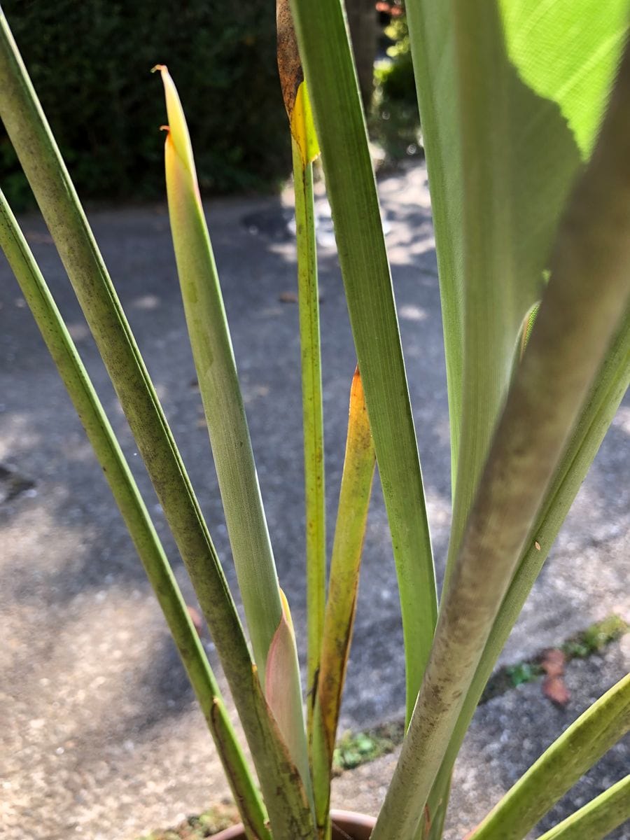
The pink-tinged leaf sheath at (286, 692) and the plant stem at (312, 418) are 11.4 centimeters apart.
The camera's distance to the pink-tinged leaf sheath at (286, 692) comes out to 45.2 centimeters.
